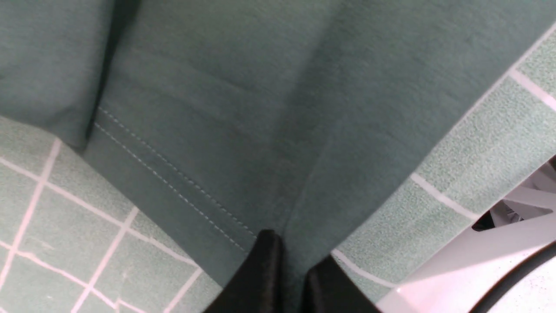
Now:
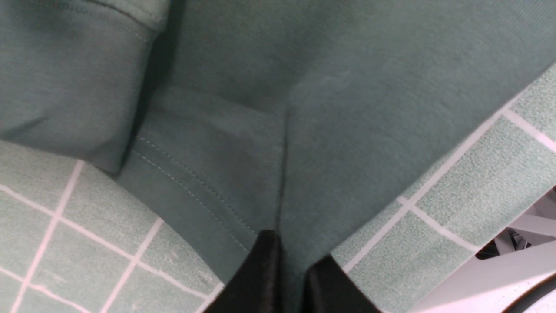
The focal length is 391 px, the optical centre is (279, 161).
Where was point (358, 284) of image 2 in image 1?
[353, 253]
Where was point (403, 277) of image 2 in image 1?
[399, 245]
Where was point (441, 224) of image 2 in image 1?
[440, 191]
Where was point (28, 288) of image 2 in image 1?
[15, 255]
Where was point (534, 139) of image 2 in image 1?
[541, 102]
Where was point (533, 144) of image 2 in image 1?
[539, 107]
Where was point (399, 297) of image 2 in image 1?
[394, 265]
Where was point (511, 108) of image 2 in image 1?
[517, 68]
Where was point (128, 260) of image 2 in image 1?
[118, 227]
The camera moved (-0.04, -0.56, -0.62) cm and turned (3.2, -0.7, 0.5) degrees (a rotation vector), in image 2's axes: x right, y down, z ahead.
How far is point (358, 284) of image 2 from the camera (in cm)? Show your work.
Same point in image 1: (353, 253)
Lens distortion: small
Corrected for the turn = (353, 253) rotated by (-3.2, 0.7, -0.5) degrees = (360, 276)
Parallax in y = 276 - 284 = -8 px, too small to triangulate
Depth: about 17.6 cm
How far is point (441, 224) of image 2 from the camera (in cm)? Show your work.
Same point in image 1: (440, 191)
Lens distortion: small
Corrected for the turn = (440, 191) rotated by (-3.2, 0.7, -0.5) degrees = (447, 212)
Parallax in y = 212 - 224 = -12 px
Pixels from centre = 212 - 161 = 51 px
Depth = (focal length * move down - pixels from centre * move ahead) / parallax = (391 * (-0.56) - 51 * (-0.62)) / (-12) = (-218.96 - (-31.62)) / (-12) = -187.34 / (-12) = 15.6 cm
